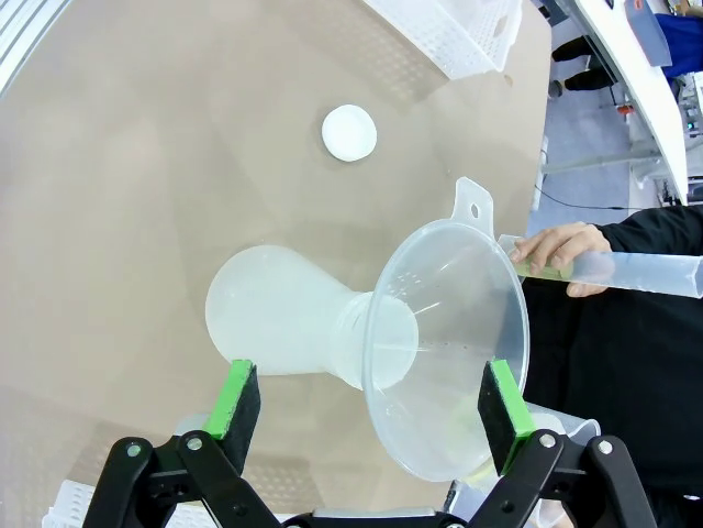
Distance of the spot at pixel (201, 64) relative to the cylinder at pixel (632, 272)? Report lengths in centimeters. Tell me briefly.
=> Looks like 41.2 cm.
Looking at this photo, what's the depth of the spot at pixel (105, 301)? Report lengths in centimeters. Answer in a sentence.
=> The camera is 25.7 cm from the spot at pixel (105, 301).
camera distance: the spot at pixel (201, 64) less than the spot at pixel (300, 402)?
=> yes
